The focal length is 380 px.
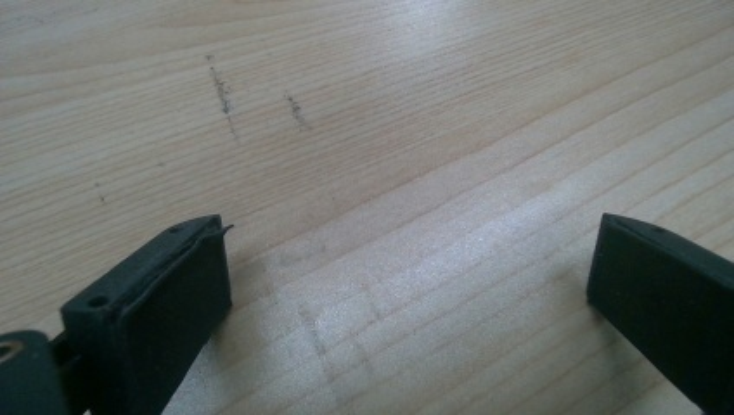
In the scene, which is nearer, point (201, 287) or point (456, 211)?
point (201, 287)

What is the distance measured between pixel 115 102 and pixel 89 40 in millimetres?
36

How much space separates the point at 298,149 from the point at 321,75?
3.2cm

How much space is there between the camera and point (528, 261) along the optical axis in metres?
0.102

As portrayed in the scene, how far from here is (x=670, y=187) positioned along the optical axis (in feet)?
0.370

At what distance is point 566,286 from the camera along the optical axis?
0.099m

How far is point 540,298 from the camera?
9.8cm

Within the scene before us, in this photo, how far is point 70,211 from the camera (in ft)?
0.360

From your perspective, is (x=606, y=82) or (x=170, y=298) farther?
(x=606, y=82)

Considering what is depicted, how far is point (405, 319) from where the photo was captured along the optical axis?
95mm

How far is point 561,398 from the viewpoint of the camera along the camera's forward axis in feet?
0.287

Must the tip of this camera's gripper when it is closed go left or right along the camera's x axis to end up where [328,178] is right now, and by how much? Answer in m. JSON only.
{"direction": "left", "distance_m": 0.021}

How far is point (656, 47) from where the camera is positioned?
0.139 m

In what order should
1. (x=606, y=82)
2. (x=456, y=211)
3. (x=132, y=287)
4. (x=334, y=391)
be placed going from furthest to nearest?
(x=606, y=82), (x=456, y=211), (x=334, y=391), (x=132, y=287)

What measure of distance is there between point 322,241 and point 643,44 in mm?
140

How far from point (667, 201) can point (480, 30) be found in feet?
0.284

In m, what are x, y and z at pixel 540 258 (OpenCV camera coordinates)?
(0.048, 0.014, 0.103)

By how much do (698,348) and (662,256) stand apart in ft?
0.052

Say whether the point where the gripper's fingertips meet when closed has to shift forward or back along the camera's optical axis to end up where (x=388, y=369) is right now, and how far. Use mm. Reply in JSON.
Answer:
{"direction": "back", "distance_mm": 23}

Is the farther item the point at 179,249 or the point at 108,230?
the point at 108,230

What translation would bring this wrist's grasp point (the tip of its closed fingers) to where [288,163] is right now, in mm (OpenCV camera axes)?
(-34, -21, 3)

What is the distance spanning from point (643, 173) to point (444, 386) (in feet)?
0.294

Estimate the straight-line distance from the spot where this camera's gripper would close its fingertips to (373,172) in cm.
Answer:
2.0

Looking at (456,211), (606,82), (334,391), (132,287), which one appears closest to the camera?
(132,287)

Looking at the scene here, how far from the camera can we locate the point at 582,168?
0.380 ft

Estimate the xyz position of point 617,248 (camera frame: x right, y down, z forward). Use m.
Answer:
(0.052, 0.008, 0.078)

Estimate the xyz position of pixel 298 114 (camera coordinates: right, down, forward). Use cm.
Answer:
(-2.3, -3.1, 12.4)
